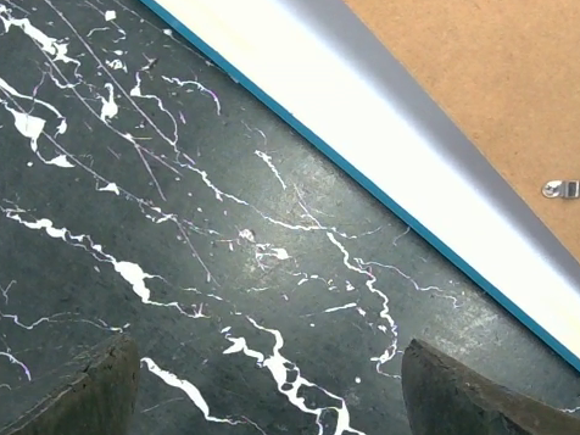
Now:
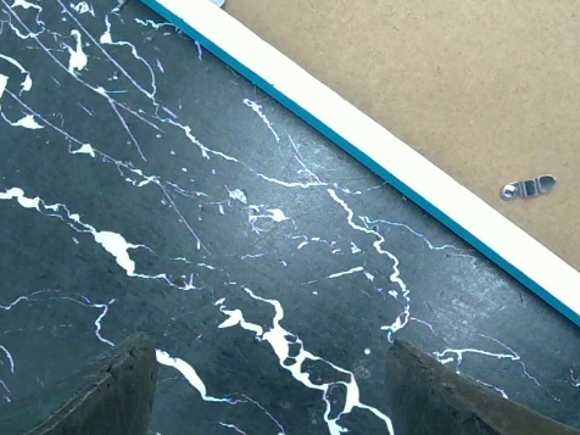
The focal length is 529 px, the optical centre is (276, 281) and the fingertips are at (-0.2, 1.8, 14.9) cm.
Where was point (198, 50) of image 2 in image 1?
[217, 105]
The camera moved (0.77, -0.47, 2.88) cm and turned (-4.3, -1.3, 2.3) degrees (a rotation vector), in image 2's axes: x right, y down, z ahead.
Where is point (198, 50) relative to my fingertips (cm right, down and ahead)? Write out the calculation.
Match in image 1: (217, 105)
Lens distortion: small
Corrected for the turn = (217, 105) rotated by (4.3, 1.3, -2.3) degrees = (220, 63)
Shift in x = 220 - 198 = 22 px
Pixels from centre = 220 - 276 = -56 px
Depth = (focal length × move right - pixels from centre × move ahead) / shift = (529 × 0.77 - (-56) × 2.88) / 22 = (407.33 - (-161.28)) / 22 = 568.61 / 22 = 25.8 cm
Right of the camera ≈ -3.9 cm
Down from the camera ≈ -11.4 cm
From the fingertips = (right, down, depth) - fingertips = (-3.9, -11.4, 25.8) - (-0.2, 1.8, 14.9) = (-3.7, -13.2, 10.9) cm
Between the fingers? no
